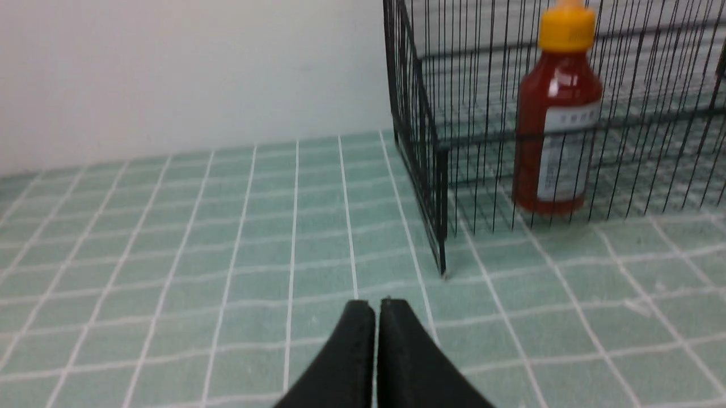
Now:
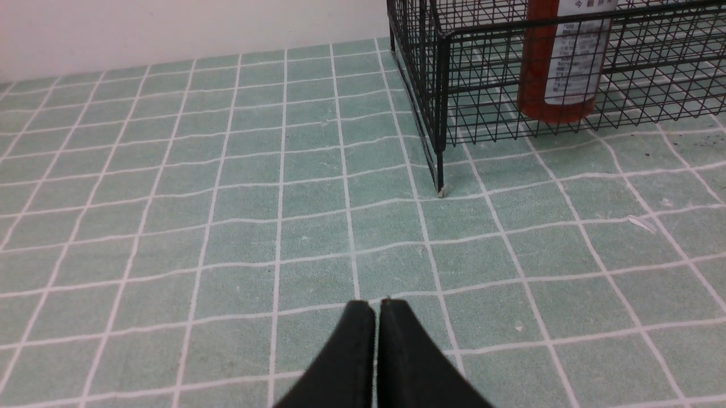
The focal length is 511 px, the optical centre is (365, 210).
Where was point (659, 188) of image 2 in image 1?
[651, 273]
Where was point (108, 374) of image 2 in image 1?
out of view
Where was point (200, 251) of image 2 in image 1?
[214, 332]
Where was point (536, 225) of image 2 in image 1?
[535, 307]
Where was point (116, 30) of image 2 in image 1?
[142, 125]
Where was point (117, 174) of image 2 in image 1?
[137, 258]
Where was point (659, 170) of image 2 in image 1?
[650, 256]
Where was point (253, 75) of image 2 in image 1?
[267, 165]
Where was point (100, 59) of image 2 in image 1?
[125, 150]
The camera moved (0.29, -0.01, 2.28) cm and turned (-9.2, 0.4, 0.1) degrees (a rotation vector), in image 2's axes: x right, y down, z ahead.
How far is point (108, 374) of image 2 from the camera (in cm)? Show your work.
Same point in image 1: out of view, so can't triangulate
Depth ≈ 26.4 cm
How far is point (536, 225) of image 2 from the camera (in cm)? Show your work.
Same point in image 1: (535, 307)
Lens distortion: small
With the camera's turn undone = (535, 307) rotated by (9.2, -0.4, -0.1) degrees = (528, 223)
Shift in x = 528 - 536 = -8 px, too small to triangulate
Depth ≈ 33.4 cm
